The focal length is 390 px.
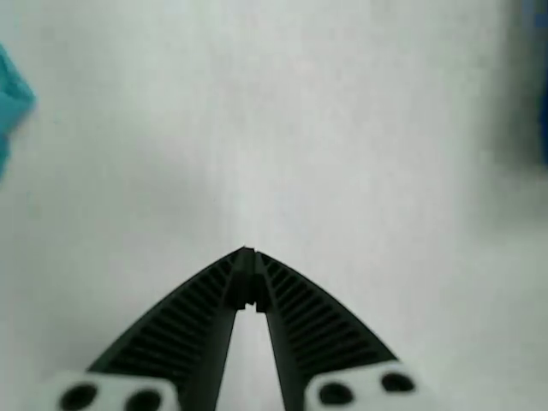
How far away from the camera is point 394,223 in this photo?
16.7cm

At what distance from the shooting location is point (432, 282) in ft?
0.551

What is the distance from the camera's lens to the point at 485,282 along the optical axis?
16.6 centimetres

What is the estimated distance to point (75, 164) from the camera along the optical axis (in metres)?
0.184

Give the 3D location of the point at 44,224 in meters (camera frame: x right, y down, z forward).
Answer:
(-0.111, 0.009, 0.188)

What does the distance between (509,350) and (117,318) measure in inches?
7.03

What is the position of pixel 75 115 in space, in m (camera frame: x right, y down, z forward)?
(-0.092, -0.043, 0.182)

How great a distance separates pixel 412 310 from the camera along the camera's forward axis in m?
0.169

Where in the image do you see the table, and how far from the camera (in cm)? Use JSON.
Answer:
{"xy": [258, 128], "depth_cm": 17.0}

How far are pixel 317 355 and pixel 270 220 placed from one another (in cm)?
9.3

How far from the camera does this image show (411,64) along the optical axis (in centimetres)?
16.0

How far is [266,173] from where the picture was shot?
17.1 centimetres

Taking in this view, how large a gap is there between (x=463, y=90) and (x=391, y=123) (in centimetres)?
3.1

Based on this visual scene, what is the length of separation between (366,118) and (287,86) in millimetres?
37

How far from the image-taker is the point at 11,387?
19.8cm
